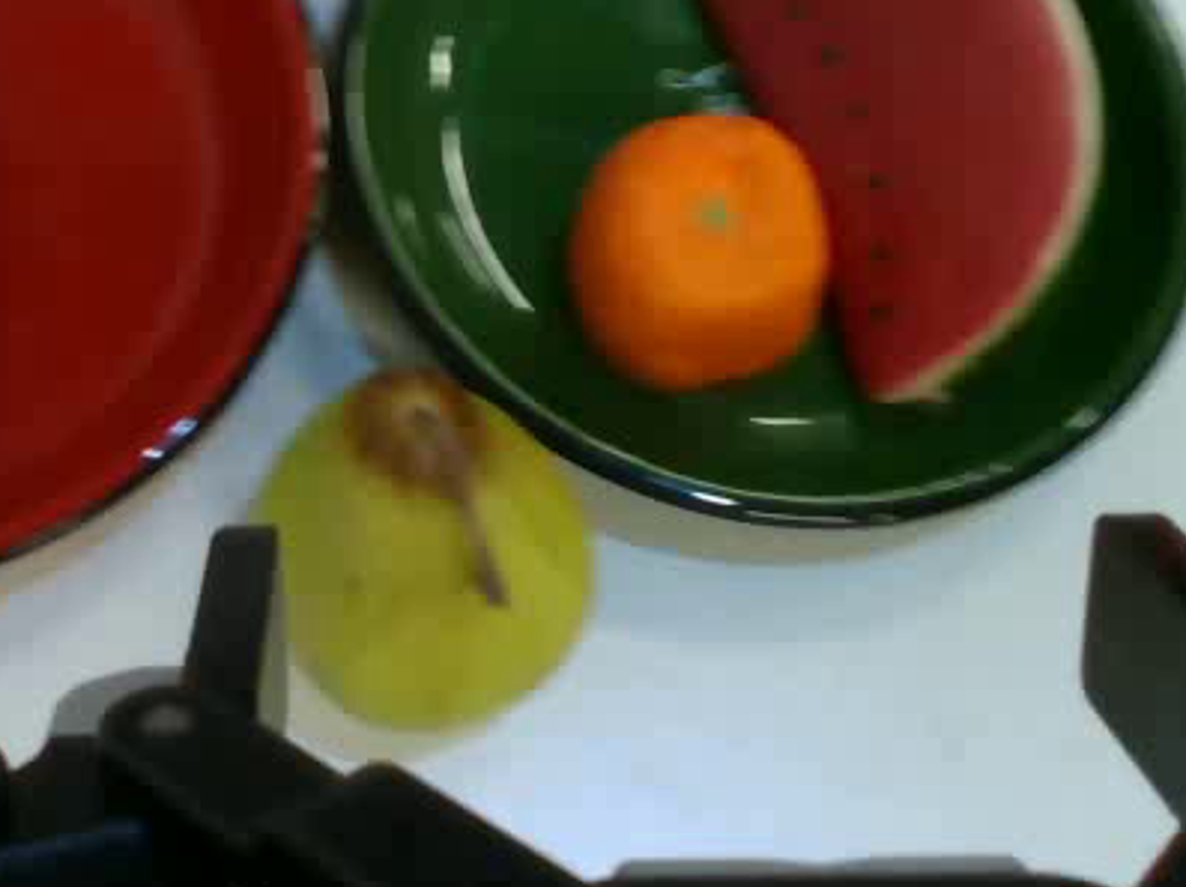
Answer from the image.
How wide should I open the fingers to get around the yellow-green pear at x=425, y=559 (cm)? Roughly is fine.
Something like 7 cm.
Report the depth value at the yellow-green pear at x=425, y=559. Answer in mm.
Estimated at 367 mm.
